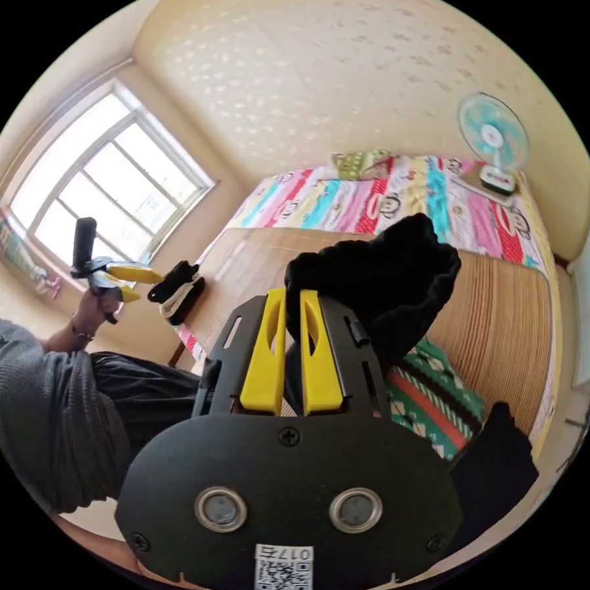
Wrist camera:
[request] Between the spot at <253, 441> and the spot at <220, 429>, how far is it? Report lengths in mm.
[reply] 11 millimetres
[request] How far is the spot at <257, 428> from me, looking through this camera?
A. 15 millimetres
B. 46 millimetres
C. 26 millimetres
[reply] B
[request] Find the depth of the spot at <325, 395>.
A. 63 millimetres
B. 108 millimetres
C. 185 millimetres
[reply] A
